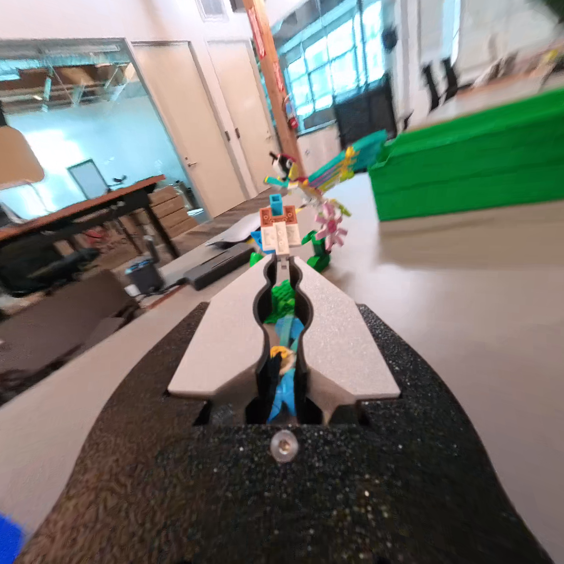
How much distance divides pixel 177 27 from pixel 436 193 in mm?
4892

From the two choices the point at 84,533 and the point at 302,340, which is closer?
the point at 84,533

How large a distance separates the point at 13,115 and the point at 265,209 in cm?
405.6

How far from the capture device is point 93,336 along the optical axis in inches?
15.59

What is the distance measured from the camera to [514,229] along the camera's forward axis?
28.4 cm

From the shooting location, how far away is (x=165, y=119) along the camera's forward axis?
3.37 meters

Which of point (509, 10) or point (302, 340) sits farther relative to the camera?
point (509, 10)

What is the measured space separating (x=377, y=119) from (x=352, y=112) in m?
0.20

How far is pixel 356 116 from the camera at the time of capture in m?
1.88

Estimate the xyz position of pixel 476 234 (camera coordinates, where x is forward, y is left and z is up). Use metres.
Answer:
(0.299, -0.246, 0.060)

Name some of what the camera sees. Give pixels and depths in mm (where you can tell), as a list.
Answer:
- table (457, 290): 231 mm
- windows (323, 61)

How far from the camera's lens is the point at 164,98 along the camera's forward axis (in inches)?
134.56

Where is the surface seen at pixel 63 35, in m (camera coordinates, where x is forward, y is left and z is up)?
(2.596, 2.402, 2.699)

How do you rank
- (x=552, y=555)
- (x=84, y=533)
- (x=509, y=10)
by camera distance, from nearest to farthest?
(x=84, y=533) → (x=552, y=555) → (x=509, y=10)

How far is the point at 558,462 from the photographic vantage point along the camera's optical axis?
11.8 cm

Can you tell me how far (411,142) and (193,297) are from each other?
522mm

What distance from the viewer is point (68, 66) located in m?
2.76

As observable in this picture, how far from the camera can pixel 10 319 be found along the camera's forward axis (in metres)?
0.37
